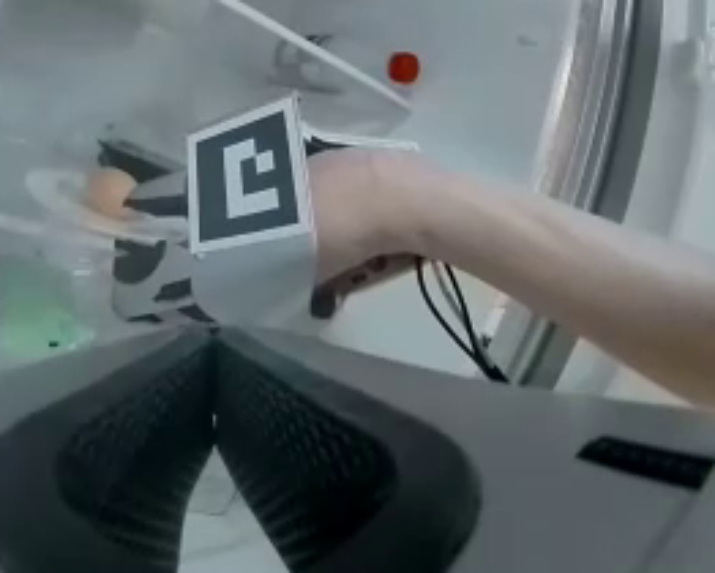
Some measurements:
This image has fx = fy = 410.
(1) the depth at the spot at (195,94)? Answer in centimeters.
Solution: 50.6 cm
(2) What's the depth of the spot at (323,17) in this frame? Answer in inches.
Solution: 19.6 in
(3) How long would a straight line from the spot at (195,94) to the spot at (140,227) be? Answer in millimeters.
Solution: 356 mm
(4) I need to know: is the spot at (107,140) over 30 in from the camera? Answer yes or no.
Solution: no
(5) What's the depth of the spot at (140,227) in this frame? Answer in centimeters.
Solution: 24.9 cm
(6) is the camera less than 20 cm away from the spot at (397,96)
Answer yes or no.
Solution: no
